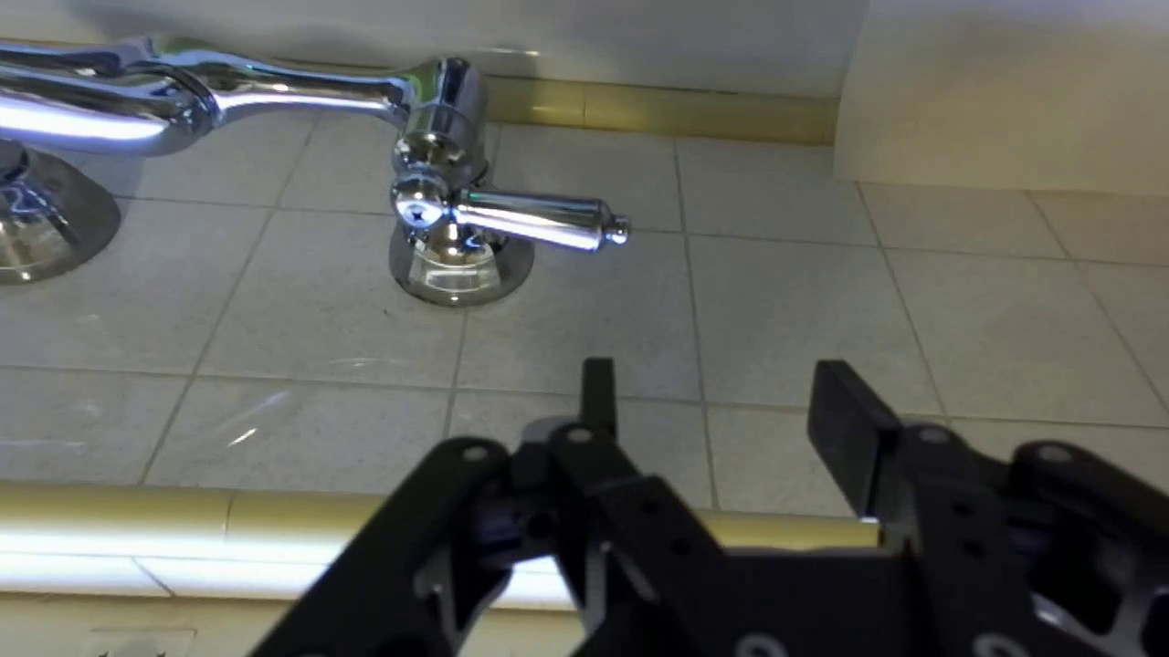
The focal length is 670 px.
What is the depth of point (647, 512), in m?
0.094
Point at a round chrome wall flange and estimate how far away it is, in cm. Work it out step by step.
Location: (460, 265)
Edges: (389, 249), (522, 282)
Size in pixels = sqrt((522 - 389)^2 + (282 - 249)^2) = 137 px
Real size: about 6.7 cm
Depth = focal length * real size / size in pixels = 670 * 6.7 / 137 = 32.8 cm
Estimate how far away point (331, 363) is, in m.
0.294
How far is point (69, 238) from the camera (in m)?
0.316
